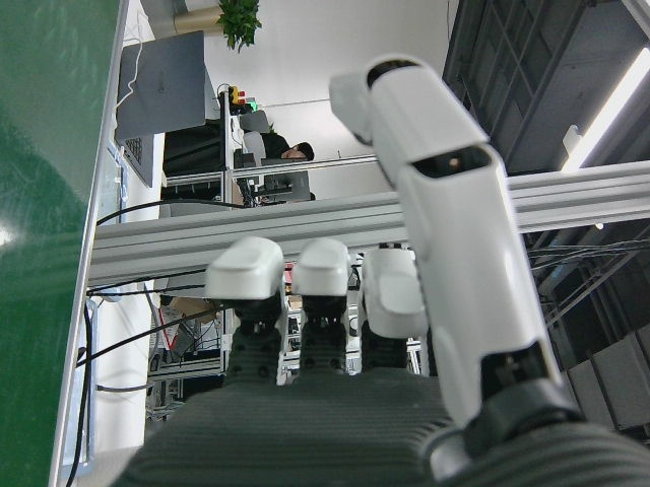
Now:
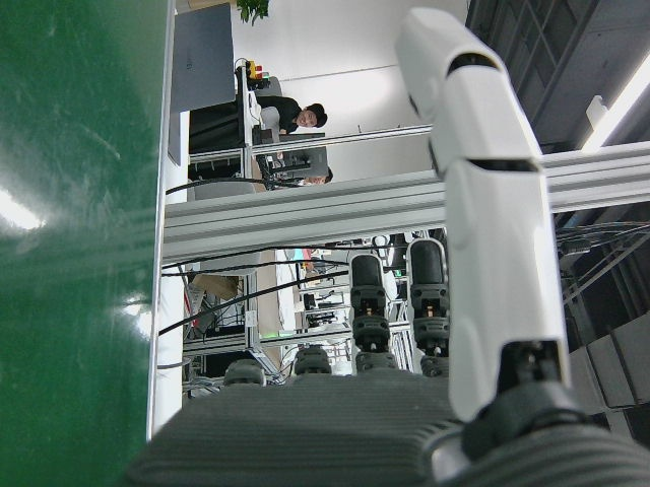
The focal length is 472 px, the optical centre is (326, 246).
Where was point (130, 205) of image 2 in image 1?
[48, 222]
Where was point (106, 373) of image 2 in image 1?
[1, 388]
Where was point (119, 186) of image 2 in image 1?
[33, 203]
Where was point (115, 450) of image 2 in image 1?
[8, 467]
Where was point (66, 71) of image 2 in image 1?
out of view
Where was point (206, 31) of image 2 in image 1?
[179, 57]
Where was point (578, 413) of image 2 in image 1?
on the gripper
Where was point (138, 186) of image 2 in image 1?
[60, 204]
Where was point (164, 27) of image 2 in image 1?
[108, 52]
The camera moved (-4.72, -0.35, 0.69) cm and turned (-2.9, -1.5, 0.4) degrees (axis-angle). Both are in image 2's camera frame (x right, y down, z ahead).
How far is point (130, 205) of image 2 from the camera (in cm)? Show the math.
In image 1: (48, 222)
Lens distortion: small
With the camera's turn undone = (48, 222) rotated by (2.9, 1.5, -0.4) degrees = (63, 200)
Parallax in x = 63 - 130 = -67 px
Pixels from centre = 63 - 326 = -263 px
Depth = (focal length × move right - pixels from centre × move ahead) / parallax = (472 × (-4.72) - (-263) × 0.69) / (-67) = (-2227.84 - (-181.47)) / (-67) = -2046.37 / (-67) = 30.5 cm
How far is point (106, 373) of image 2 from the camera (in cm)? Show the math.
In image 1: (1, 388)
Lens distortion: small
With the camera's turn undone = (1, 388) rotated by (2.9, 1.5, -0.4) degrees = (24, 362)
Parallax in x = 24 - 106 = -82 px
Pixels from centre = 24 - 326 = -302 px
Depth = (focal length × move right - pixels from centre × move ahead) / parallax = (472 × (-4.72) - (-302) × 0.69) / (-82) = (-2227.84 - (-208.38)) / (-82) = -2019.46 / (-82) = 24.6 cm
